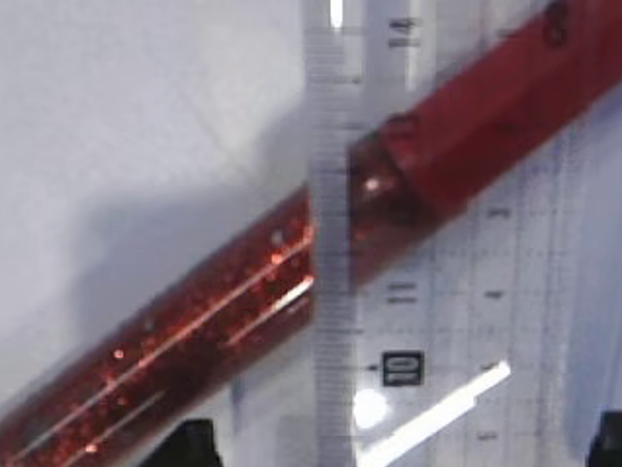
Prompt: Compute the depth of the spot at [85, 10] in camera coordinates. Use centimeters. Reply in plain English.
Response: That's 11.8 cm.

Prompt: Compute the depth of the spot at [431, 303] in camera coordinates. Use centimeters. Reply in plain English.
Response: That's 11.5 cm.

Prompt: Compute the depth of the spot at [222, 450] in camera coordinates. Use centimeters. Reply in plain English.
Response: That's 13.4 cm.

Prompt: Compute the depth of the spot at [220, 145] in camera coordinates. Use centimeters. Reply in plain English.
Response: That's 12.1 cm.

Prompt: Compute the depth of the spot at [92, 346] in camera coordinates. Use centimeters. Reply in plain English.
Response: That's 13.2 cm.

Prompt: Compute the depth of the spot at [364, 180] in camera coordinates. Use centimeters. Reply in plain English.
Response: That's 10.7 cm.

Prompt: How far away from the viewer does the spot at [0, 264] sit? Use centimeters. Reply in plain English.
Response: Close to 13.0 cm.

